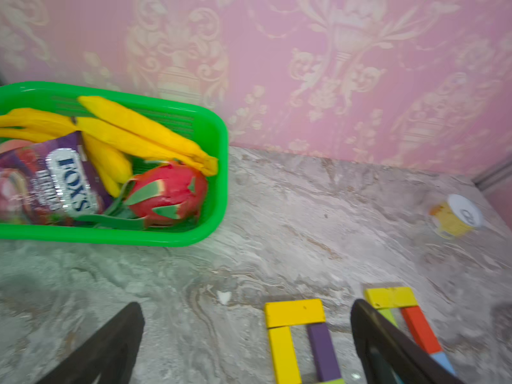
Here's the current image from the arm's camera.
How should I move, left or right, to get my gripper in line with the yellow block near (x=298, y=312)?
Right for the yellow block near (x=298, y=312).
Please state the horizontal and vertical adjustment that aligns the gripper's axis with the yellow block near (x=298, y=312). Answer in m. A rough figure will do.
Shift 0.08 meters right and 0.21 meters down.
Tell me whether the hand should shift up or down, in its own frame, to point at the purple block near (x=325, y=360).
Shift down.
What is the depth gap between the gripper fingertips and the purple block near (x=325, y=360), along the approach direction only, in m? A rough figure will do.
Estimated 0.10 meters.
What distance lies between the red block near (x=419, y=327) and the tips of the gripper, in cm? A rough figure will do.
roughly 40 centimeters
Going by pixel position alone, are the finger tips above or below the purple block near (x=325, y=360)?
The finger tips appear above the purple block near (x=325, y=360) in the photo.
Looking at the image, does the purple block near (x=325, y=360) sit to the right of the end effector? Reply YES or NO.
YES
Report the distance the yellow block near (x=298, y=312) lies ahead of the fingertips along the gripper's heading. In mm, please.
Close to 145 millimeters.
